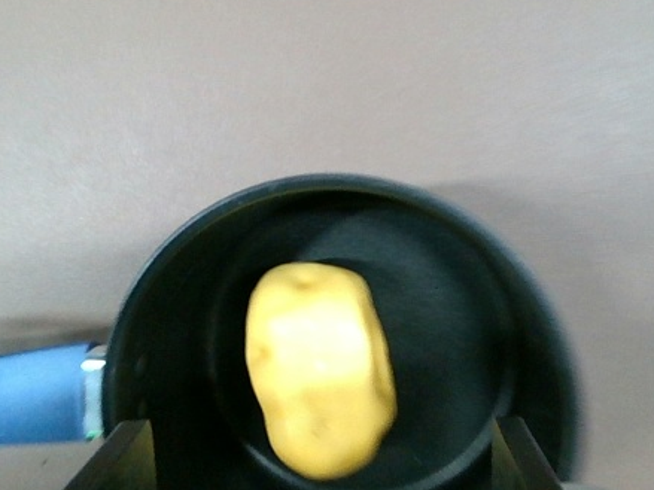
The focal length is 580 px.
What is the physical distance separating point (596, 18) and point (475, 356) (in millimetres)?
167

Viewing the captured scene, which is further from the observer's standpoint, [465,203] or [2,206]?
[2,206]

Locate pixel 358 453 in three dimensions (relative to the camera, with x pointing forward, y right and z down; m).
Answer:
(0.225, 0.012, 0.080)

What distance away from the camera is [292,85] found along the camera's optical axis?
0.278m

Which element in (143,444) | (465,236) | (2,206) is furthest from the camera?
(2,206)

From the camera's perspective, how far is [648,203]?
0.257m

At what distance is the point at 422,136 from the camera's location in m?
0.270

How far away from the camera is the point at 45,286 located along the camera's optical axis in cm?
30.8

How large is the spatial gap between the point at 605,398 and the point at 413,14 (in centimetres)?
20.4

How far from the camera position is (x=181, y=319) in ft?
0.842

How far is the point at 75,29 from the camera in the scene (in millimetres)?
293

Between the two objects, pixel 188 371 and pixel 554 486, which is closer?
pixel 554 486

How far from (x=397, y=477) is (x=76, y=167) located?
8.73 inches

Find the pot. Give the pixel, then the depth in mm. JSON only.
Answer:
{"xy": [181, 291], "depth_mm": 244}

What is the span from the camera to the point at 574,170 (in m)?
0.261

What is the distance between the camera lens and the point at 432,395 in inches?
10.85

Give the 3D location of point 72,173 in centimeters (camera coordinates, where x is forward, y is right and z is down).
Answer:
(30.0, -13.0, -3.7)

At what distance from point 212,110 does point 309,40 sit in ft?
0.192
